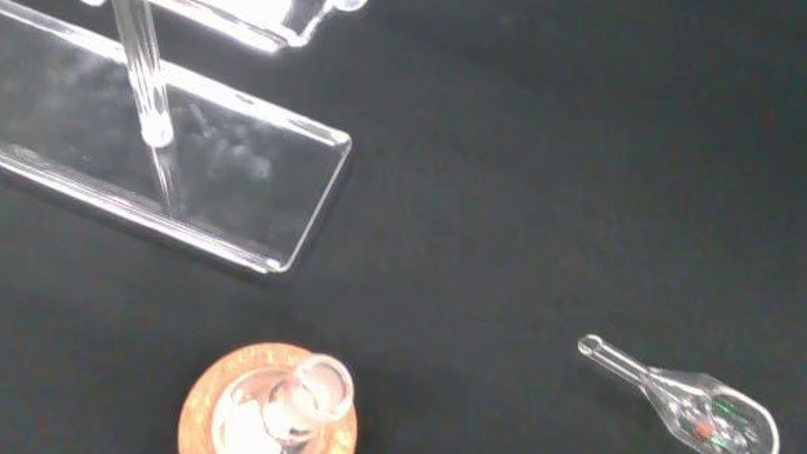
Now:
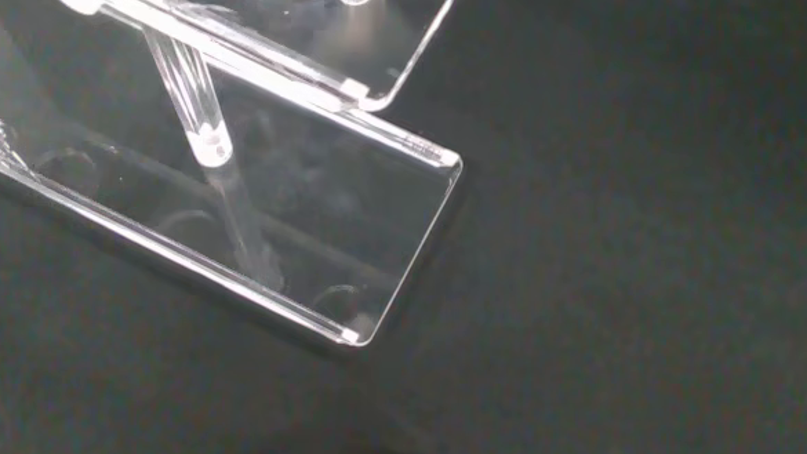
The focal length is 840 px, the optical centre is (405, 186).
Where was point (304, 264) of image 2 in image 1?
[232, 216]
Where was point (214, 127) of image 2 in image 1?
[160, 114]
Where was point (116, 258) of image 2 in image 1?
[80, 217]
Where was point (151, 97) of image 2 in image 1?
[101, 97]
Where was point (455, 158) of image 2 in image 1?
[346, 137]
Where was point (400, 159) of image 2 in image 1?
[303, 139]
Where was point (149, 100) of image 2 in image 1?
[100, 99]
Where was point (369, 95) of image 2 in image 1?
[295, 35]
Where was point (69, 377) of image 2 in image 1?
[47, 305]
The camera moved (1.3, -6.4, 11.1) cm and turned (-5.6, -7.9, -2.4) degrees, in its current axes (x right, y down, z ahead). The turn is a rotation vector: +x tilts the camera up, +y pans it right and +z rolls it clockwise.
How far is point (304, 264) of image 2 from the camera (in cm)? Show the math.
Match in image 1: (232, 216)
Lens distortion: small
Without the rotation = (232, 216) rotated by (5.6, 7.9, 2.4) degrees = (351, 129)
Parallax in y = 129 - 264 = -135 px
Pixels from centre = 129 - 186 = -57 px
Depth = (focal length · move down - pixels from centre · move ahead) / parallax = (840 · (-6.4) - (-57) · 11.1) / (-135) = (-5376 - (-632.7)) / (-135) = -4743.3 / (-135) = 35.1 cm
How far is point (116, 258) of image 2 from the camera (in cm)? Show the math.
Match in image 1: (80, 217)
Lens distortion: small
Without the rotation = (80, 217) rotated by (5.6, 7.9, 2.4) degrees = (207, 124)
Parallax in y = 124 - 258 = -134 px
Pixels from centre = 124 - 186 = -62 px
Depth = (focal length · move down - pixels from centre · move ahead) / parallax = (840 · (-6.4) - (-62) · 11.1) / (-134) = (-5376 - (-688.2)) / (-134) = -4687.8 / (-134) = 35.0 cm
